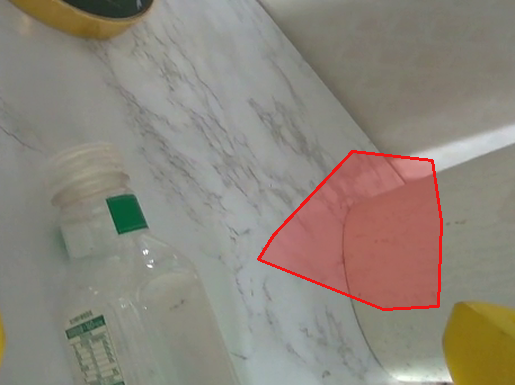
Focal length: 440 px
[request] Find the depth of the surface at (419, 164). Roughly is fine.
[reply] 31 inches
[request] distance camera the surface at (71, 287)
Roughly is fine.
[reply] 8 inches
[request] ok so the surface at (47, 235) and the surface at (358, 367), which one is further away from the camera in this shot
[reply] the surface at (358, 367)
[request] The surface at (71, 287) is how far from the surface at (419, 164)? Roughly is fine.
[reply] 28 inches
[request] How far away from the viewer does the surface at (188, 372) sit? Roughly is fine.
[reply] 7 inches
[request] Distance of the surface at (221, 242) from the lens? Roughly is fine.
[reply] 13 inches
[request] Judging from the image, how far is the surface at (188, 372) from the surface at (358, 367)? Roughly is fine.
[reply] 12 inches
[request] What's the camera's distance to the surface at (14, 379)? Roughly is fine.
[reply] 7 inches
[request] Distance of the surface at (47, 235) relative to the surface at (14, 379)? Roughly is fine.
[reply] 3 inches
